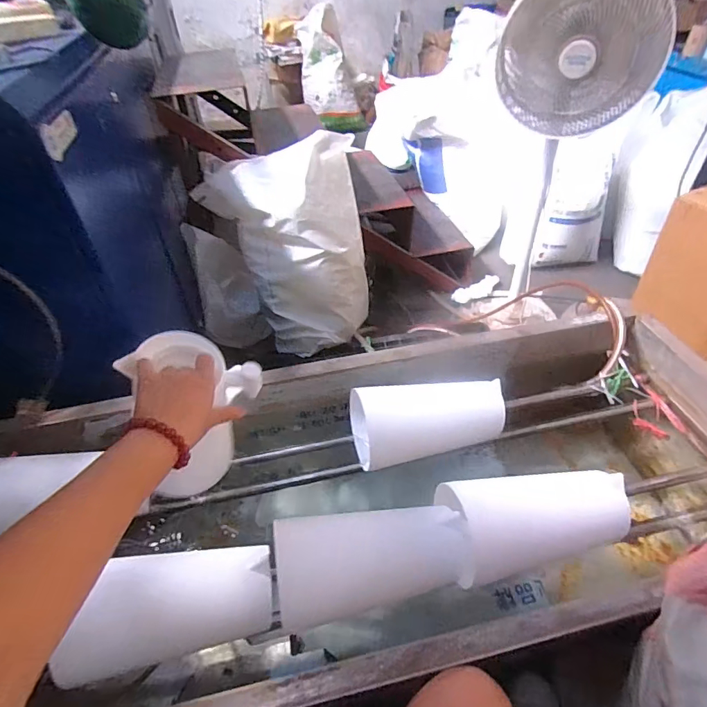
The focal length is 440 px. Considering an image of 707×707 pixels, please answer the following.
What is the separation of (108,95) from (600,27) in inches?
40.58

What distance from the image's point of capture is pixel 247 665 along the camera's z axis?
709 millimetres

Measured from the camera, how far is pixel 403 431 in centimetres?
69.0

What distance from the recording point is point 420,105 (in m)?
1.84

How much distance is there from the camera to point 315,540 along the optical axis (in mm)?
557

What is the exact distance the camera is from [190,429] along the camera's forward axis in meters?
0.43

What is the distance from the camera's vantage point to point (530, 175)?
5.954 feet

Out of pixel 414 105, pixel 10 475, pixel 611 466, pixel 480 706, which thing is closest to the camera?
pixel 480 706

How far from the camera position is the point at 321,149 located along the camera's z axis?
1.15 meters

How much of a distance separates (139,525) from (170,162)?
1.12 meters

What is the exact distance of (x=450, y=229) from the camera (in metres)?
1.73

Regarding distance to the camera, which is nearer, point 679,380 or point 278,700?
point 278,700

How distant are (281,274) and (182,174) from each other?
52.5cm

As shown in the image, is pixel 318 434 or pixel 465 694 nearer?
pixel 465 694

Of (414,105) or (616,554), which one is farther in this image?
(414,105)

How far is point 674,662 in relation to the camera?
0.38 meters

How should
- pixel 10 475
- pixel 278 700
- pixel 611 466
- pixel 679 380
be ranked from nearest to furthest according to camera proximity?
pixel 278 700, pixel 10 475, pixel 679 380, pixel 611 466

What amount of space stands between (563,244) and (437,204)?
0.54 meters

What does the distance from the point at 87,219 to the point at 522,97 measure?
1018 mm

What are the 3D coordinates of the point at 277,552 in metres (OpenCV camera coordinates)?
(-0.091, 0.237, 0.530)

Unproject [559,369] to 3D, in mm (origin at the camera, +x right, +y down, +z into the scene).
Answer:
(406, 31, 874)

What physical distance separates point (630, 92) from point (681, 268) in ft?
1.38

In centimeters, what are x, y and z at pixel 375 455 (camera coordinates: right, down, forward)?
(3.3, 15.3, 66.9)
